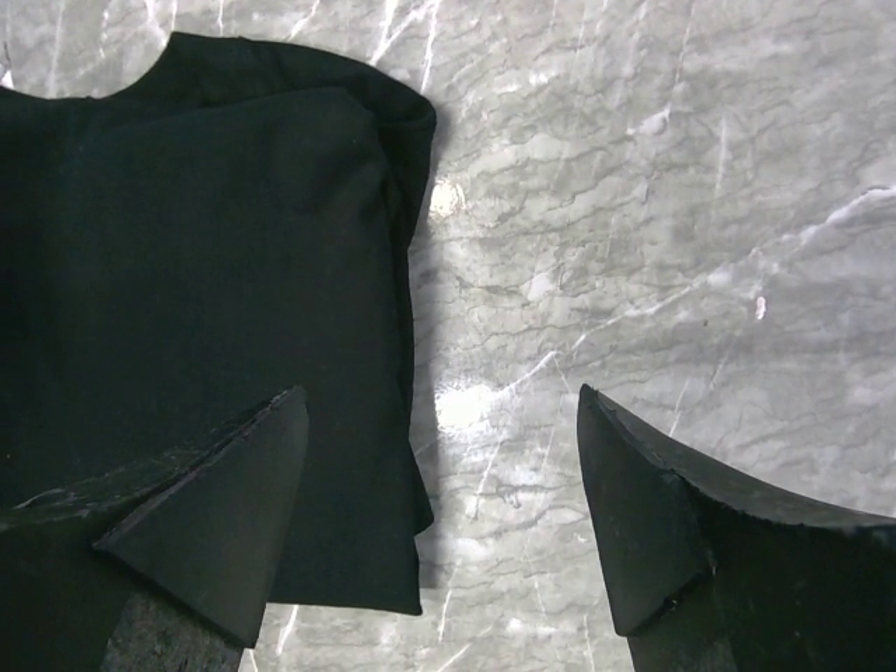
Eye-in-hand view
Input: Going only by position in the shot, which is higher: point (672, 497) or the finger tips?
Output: the finger tips
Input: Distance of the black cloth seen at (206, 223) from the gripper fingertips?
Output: 13.7cm
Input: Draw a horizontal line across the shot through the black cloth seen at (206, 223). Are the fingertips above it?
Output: no
